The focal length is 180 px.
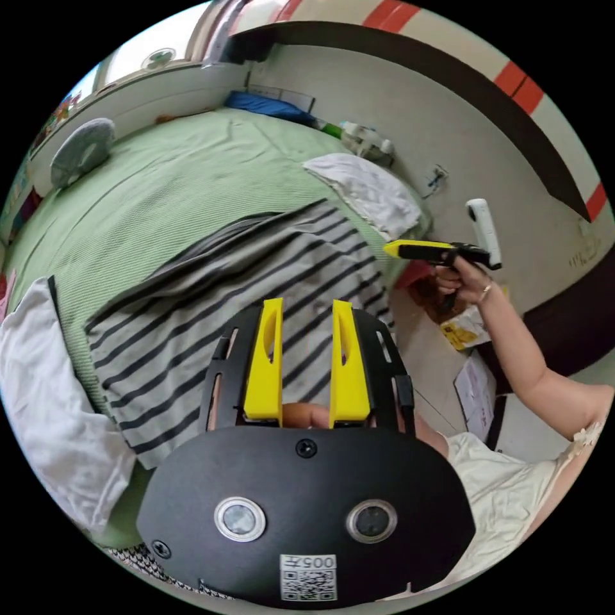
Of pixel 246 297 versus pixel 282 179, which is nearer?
pixel 246 297

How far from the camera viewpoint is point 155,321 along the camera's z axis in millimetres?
232

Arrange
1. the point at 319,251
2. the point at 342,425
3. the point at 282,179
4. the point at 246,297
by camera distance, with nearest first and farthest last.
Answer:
the point at 342,425 → the point at 246,297 → the point at 319,251 → the point at 282,179

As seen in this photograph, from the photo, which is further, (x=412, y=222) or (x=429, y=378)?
(x=429, y=378)

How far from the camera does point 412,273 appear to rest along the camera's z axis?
3.331ft

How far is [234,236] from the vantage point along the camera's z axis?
0.303m

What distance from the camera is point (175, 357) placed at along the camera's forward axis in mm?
223

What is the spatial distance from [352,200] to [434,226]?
0.807 meters

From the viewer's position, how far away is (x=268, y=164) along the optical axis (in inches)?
17.85

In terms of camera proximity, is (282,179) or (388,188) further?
(388,188)

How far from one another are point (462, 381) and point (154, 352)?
6.084ft

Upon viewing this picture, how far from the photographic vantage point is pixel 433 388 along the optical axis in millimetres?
1029

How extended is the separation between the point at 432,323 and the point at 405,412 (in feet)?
4.891

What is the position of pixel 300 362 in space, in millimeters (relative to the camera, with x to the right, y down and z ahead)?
(-15, 81, 282)

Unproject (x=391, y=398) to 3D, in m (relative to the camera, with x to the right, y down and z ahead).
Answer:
(0.035, 0.037, 0.067)

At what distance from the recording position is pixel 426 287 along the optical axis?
109.8cm

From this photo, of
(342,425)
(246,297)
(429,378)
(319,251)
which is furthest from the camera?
(429,378)

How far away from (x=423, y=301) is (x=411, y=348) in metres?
0.381

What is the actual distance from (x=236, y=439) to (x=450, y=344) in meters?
1.699

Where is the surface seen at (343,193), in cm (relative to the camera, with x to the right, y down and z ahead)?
(10.5, -37.1, 48.6)

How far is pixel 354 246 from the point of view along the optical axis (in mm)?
413

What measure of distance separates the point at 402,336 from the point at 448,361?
55.3cm

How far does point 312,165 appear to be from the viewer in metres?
0.487
